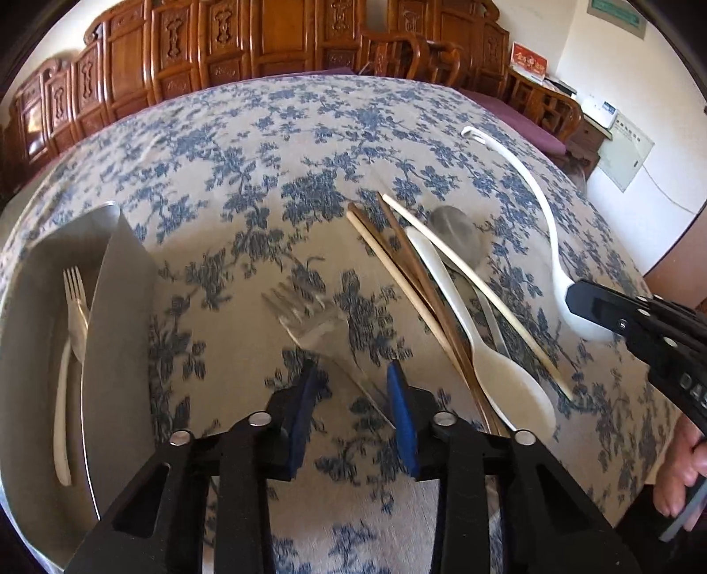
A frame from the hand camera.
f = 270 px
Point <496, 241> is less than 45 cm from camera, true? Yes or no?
yes

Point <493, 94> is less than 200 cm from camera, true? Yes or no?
yes

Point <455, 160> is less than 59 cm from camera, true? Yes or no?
yes

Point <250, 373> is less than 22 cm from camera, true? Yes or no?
yes

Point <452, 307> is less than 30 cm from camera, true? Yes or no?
yes

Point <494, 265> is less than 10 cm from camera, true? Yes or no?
no

